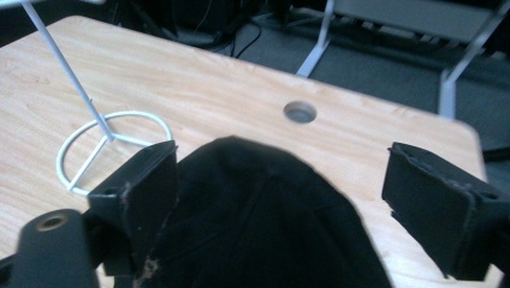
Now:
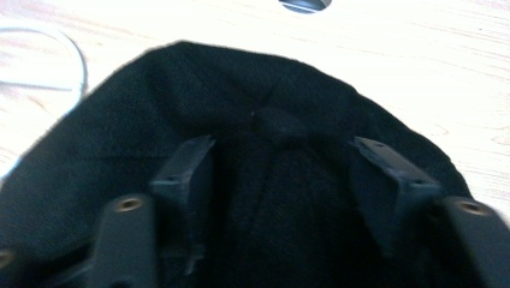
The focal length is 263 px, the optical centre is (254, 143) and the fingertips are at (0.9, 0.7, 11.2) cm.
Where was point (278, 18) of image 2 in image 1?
[284, 125]
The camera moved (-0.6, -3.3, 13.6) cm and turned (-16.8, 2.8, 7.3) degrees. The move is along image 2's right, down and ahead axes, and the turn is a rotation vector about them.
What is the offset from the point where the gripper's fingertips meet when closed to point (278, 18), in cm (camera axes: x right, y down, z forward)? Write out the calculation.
Same point in image 1: (284, 125)
Lens distortion: small
Without the rotation = (284, 125) rotated by (16.8, -2.8, -7.3) degrees = (265, 41)
Disparity in y = 41 - 18 = 23 px
Pixels from centre = 41 - 143 = -102 px
Depth = (focal length * move down - pixels from centre * move ahead) / disparity = (263 * (-3.3) - (-102) * 13.6) / 23 = (-867.9 - (-1387.2)) / 23 = 519.3 / 23 = 22.6 cm
Right of the camera = (x - centre x) * depth / focal length = (278 - 254) * 22.6 / 263 = 2.1 cm
Down from the camera = (y - centre y) * depth / focal length = (18 - 143) * 22.6 / 263 = -10.7 cm
From the fingertips = (right, down, depth) - fingertips = (2.1, -10.7, 22.6) - (0.9, 0.7, 11.2) = (1.2, -11.4, 11.4) cm
Between the fingers? no
